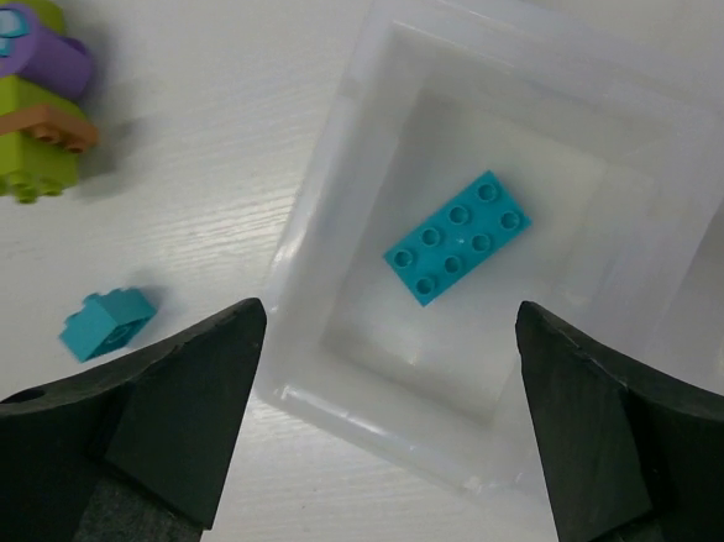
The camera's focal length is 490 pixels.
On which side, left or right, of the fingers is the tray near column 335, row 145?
Left.
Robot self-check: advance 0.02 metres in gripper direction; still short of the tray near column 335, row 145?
Yes.
